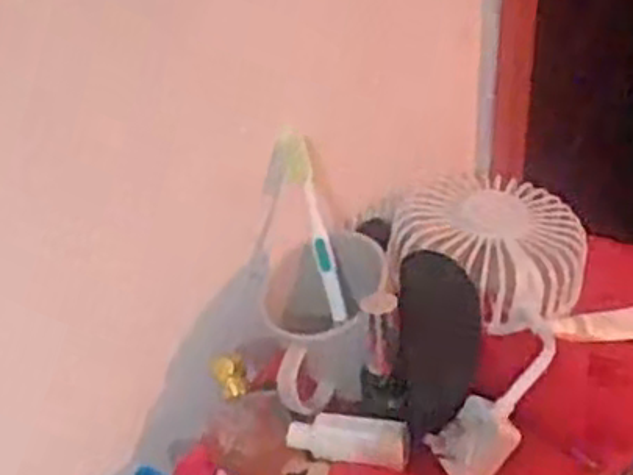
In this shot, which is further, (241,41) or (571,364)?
(241,41)

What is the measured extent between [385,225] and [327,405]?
194 millimetres

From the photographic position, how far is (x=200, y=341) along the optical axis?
71.8cm

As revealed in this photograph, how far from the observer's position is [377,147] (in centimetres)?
97.2

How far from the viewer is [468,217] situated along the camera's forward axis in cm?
72.2

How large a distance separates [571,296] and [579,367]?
91 mm

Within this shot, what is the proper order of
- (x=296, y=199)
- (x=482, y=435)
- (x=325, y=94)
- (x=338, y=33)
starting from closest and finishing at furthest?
1. (x=482, y=435)
2. (x=296, y=199)
3. (x=338, y=33)
4. (x=325, y=94)

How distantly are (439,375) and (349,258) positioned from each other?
0.337ft

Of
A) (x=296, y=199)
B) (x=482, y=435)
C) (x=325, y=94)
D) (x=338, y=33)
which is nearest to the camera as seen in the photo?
(x=482, y=435)

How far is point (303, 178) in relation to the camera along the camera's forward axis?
2.236 feet

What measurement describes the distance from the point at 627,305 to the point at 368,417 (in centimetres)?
21.9

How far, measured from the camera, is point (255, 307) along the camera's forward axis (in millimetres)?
711

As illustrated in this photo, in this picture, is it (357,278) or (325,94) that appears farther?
(325,94)

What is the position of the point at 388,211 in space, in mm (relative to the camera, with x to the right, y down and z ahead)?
(59, -21, 810)

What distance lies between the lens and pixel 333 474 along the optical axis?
0.624 m

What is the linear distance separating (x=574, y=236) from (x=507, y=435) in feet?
0.614

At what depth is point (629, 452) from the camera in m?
0.614

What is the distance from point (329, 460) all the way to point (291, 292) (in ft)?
0.419

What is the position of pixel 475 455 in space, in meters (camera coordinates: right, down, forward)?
(0.098, 0.134, 0.605)

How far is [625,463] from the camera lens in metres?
0.612

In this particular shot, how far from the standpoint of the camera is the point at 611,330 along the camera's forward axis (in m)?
0.692

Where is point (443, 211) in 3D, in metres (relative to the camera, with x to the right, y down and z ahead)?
(0.094, -0.019, 0.728)
